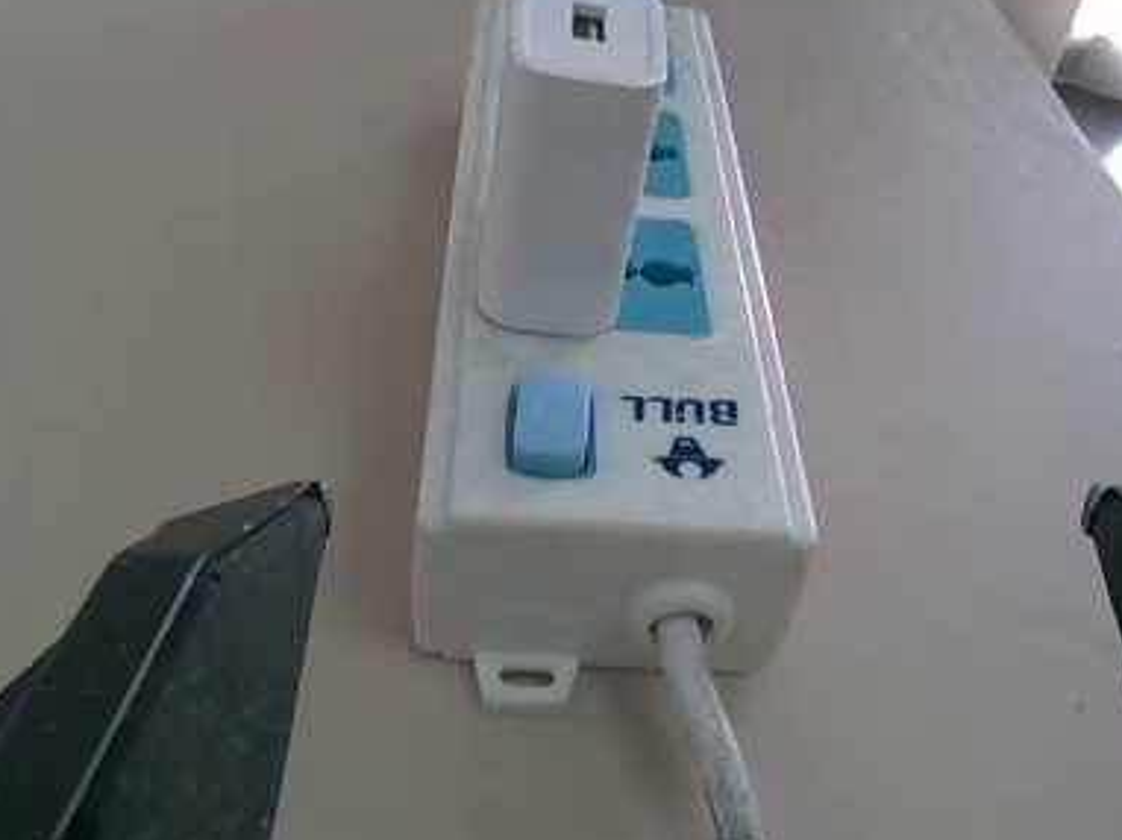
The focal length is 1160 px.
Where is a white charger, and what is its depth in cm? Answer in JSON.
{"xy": [571, 151], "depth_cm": 15.9}
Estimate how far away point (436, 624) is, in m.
0.169
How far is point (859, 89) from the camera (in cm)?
33.5
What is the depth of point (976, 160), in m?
0.310
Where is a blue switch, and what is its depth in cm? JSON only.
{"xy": [547, 427], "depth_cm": 16.2}
